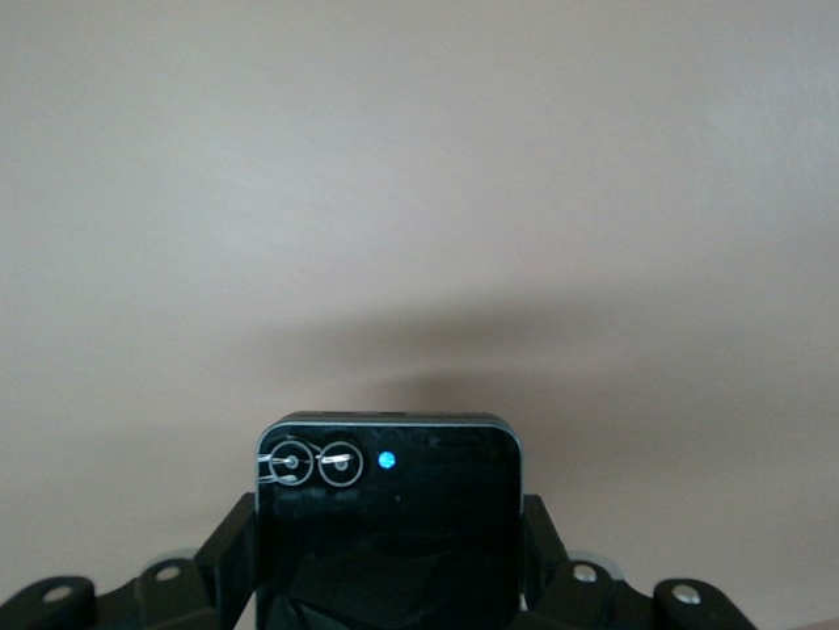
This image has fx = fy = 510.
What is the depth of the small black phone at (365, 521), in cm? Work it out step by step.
Actual size ≈ 7.1 cm
Edges: (257, 521), (521, 521)
Apparent size = 521 - 257 = 264 px
Depth = focal length · actual size / apparent size = 510 · 7.1 / 264 = 13.7 cm
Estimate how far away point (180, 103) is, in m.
0.254
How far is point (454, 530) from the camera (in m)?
0.136
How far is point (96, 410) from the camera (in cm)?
27.1
